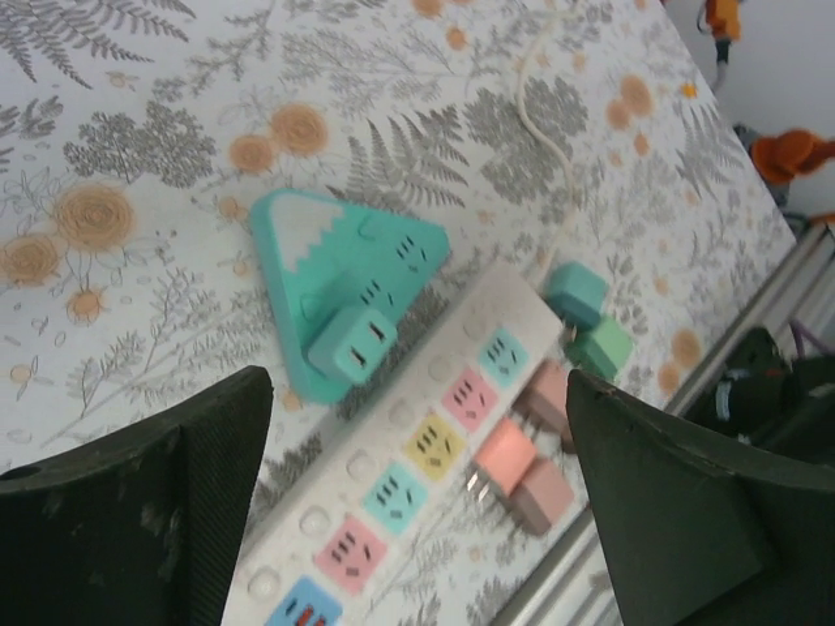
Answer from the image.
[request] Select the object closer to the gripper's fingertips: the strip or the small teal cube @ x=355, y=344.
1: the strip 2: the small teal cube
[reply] 2
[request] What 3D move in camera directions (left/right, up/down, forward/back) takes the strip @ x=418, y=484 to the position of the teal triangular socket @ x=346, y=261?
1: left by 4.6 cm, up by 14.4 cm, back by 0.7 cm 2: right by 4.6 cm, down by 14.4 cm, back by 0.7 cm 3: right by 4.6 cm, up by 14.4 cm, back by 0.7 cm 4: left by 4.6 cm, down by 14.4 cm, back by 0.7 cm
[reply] 1
